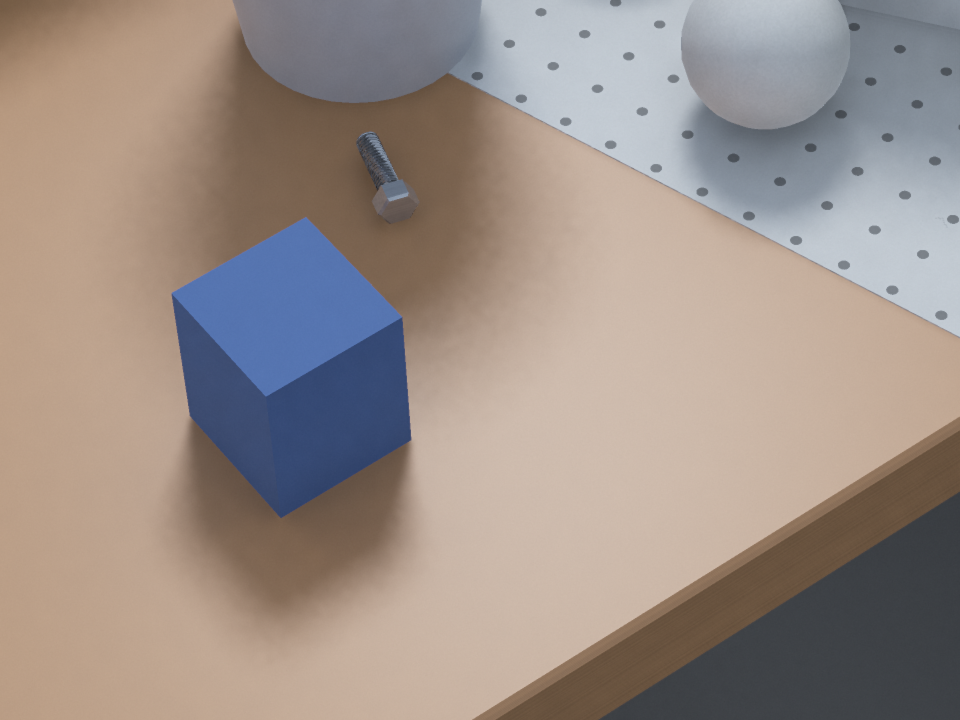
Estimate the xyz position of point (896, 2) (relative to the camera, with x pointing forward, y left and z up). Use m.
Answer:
(0.910, -0.105, 0.090)

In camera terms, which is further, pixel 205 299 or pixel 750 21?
pixel 750 21

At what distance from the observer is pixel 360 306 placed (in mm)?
802

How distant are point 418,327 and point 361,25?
0.08m

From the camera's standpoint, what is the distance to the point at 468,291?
0.86 meters

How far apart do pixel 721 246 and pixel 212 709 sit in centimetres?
17.6

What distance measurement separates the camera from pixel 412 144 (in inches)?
35.14

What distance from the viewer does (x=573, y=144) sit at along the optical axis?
0.89m

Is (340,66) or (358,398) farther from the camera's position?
(340,66)

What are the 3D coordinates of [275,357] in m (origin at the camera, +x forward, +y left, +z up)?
(0.793, 0.045, 0.001)

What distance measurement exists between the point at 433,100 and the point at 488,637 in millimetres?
164

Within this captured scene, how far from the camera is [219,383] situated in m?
0.81

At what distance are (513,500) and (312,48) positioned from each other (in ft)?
0.44

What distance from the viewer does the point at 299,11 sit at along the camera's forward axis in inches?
34.37

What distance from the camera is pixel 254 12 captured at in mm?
887

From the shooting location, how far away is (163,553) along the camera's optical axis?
81.6cm

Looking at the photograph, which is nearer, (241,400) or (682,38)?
(241,400)
